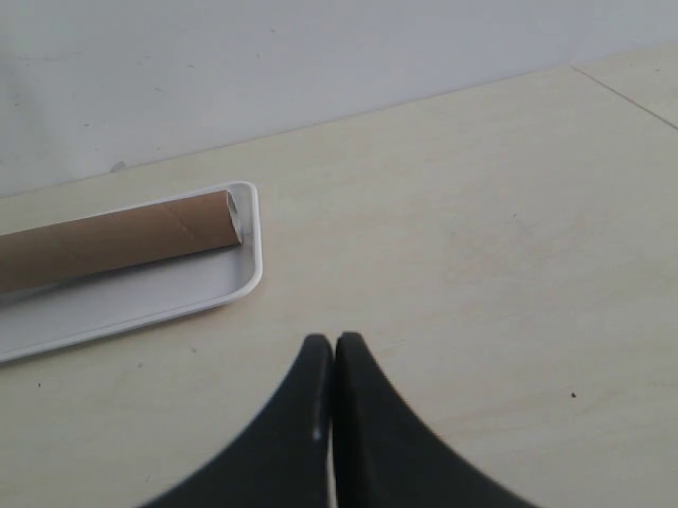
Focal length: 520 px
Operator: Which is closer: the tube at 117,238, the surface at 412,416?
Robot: the surface at 412,416
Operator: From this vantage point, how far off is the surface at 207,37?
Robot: approximately 61.1 centimetres
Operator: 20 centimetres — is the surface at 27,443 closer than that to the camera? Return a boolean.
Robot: false
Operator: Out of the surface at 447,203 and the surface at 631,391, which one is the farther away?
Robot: the surface at 447,203
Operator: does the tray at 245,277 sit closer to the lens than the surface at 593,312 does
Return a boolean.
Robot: false
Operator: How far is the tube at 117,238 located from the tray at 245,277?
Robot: approximately 11.4 centimetres
